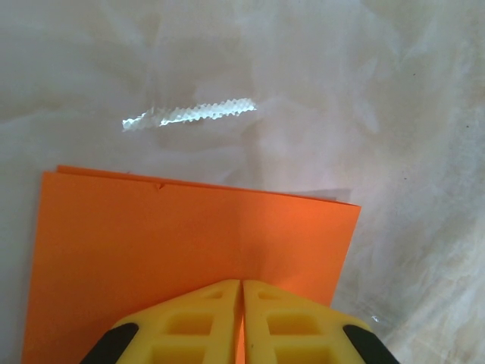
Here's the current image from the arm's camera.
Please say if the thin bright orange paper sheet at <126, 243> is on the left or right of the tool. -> Left
